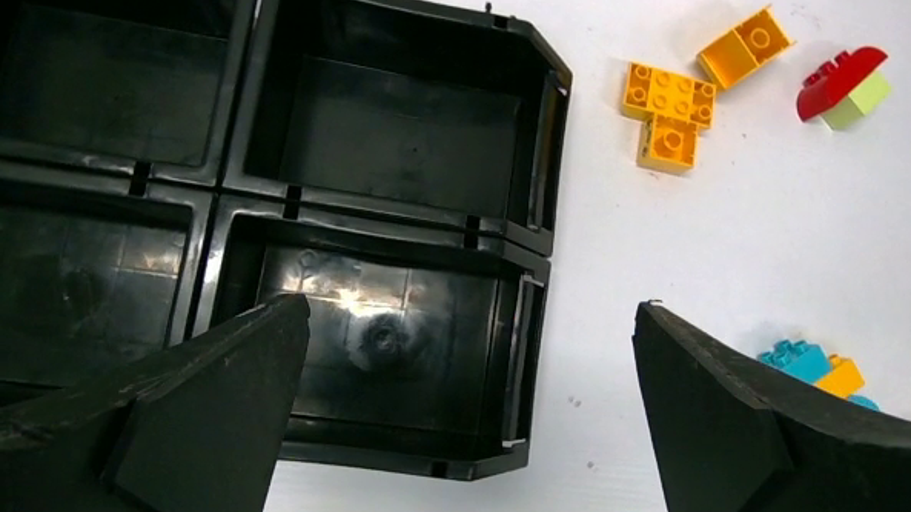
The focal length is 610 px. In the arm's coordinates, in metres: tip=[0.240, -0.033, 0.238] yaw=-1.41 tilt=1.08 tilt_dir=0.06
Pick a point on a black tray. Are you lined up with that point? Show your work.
Black tray: pixel (418, 379)
Where the gripper would land, going straight down: (410, 338)
Error right in the image ≈ 0.006 m
Error up in the image ≈ -0.024 m
Image right, in the arm's axes = (cos(yaw), sin(yaw)) = (cos(-1.41), sin(-1.41)) = (0.160, -0.987)
Image up, in the arm's axes = (-sin(yaw), cos(yaw)) = (0.987, 0.160)
Move = error right * image right + error up * image up = 0.006 * (0.160, -0.987) + (-0.024) * (0.987, 0.160) = (-0.023, -0.010) m
New position = tip + move = (0.240, -0.033) + (-0.023, -0.010) = (0.217, -0.043) m
Distance to move = sqrt((-0.023)^2 + (-0.010)^2) = 0.025 m
Lined up (within 0.02 m)? 0.025 >= 0.02, so no
